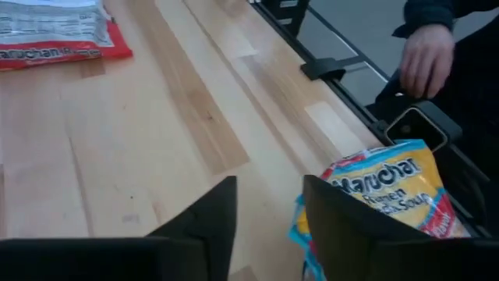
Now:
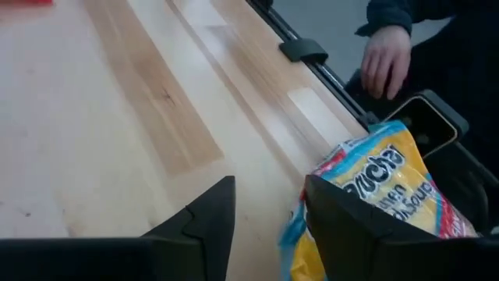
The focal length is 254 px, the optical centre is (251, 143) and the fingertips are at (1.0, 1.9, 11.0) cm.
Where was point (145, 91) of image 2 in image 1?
[195, 116]
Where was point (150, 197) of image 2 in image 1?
[200, 188]
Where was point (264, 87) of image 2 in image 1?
[285, 104]
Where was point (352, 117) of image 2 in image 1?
[363, 125]
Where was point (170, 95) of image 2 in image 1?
[212, 117]
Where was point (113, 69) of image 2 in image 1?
[174, 101]
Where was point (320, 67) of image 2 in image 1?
[337, 82]
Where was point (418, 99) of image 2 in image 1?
[413, 110]
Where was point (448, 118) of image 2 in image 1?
[439, 125]
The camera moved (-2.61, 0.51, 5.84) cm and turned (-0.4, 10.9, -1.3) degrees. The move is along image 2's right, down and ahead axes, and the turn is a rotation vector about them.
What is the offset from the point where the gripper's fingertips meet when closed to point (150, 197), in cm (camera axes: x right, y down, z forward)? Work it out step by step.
In image 1: (200, 188)
Lens distortion: small
With the camera's turn undone = (200, 188) rotated by (0.4, -10.9, 1.3) degrees = (146, 187)
Parallax in y = 187 - 197 = -10 px
Pixels from centre = 187 - 143 = 44 px
Depth = (focal length * move down - pixels from centre * move ahead) / parallax = (254 * 0.51 - 44 * 5.84) / (-10) = (129.54 - 256.96) / (-10) = -127.42 / (-10) = 12.7 cm
Right of the camera = (x - centre x) * depth / focal length = (150 - 251) * 12.7 / 254 = -5.0 cm
Down from the camera = (y - centre y) * depth / focal length = (197 - 143) * 12.7 / 254 = 2.7 cm
Offset = (right, down, depth) - fingertips = (-5.0, 2.7, 12.7) - (1.0, 1.9, 11.0) = (-6.0, 0.8, 1.7) cm
Would closing now pinch that exact spot? no
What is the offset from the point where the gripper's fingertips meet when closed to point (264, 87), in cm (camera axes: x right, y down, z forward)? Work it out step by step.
In image 1: (285, 104)
Lens distortion: small
With the camera's turn undone = (285, 104) rotated by (0.4, -10.9, 1.3) degrees = (237, 103)
Parallax in x = 237 - 264 = -27 px
Pixels from centre = 237 - 251 = -14 px
Depth = (focal length * move right - pixels from centre * move ahead) / parallax = (254 * (-2.61) - (-14) * 5.84) / (-27) = (-662.94 - (-81.76)) / (-27) = -581.18 / (-27) = 21.5 cm
Right of the camera = (x - centre x) * depth / focal length = (264 - 251) * 21.5 / 254 = 1.1 cm
Down from the camera = (y - centre y) * depth / focal length = (87 - 143) * 21.5 / 254 = -4.7 cm
Offset = (right, down, depth) - fingertips = (1.1, -4.7, 21.5) - (1.0, 1.9, 11.0) = (0.1, -6.6, 10.5) cm
Would closing now pinch that exact spot? no
